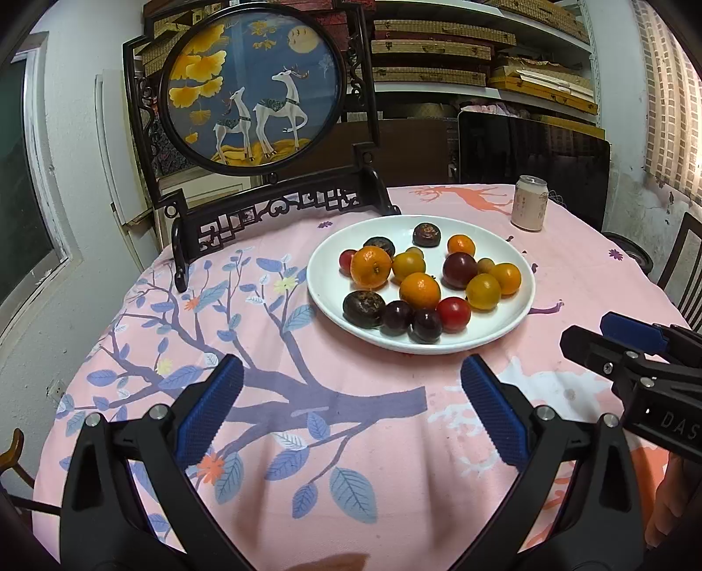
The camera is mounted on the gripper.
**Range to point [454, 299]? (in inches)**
I'd say 9.1 in.

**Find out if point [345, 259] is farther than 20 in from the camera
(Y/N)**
N

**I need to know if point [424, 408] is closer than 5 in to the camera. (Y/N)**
N

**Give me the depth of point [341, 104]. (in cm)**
It's roughly 39.5 cm from the lens.

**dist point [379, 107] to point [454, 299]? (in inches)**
Just about 44.7 in.

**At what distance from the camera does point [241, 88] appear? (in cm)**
The camera is 31.1 cm from point [241, 88].

